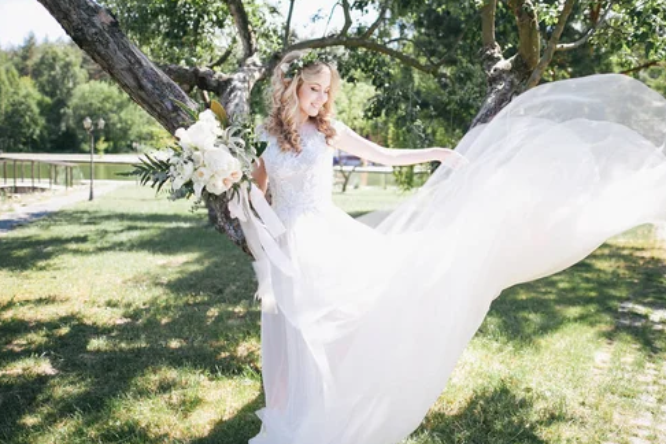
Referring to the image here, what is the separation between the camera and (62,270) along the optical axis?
30.7 feet

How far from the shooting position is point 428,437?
12.8ft

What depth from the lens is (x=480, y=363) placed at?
5.33m

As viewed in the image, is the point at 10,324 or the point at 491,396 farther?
the point at 10,324

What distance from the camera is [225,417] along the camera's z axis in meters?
4.22

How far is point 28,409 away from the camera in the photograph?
433 centimetres

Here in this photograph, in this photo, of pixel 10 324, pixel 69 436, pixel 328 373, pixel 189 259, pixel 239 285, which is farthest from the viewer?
pixel 189 259

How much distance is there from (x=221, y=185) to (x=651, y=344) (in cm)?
543

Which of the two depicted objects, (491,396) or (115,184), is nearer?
(491,396)

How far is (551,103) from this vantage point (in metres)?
3.55

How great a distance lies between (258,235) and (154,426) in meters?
1.77

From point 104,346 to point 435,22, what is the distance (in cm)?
1115

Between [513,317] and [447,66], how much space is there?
5.97 metres

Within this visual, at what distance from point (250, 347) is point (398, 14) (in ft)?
18.0

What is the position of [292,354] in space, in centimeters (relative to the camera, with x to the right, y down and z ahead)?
(-25, 81, 332)

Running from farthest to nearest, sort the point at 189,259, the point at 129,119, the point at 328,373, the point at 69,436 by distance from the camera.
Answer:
the point at 129,119
the point at 189,259
the point at 69,436
the point at 328,373

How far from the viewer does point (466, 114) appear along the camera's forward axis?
8.56 metres

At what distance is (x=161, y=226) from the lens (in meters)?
14.9

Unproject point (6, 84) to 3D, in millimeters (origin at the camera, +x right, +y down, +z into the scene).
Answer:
(-34497, -14610, 58280)

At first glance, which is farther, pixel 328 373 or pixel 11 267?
pixel 11 267

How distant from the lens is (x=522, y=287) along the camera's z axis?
29.0 ft

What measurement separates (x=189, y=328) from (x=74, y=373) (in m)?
1.51

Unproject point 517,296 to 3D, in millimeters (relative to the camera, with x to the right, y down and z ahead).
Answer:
(2871, 1161, 8176)
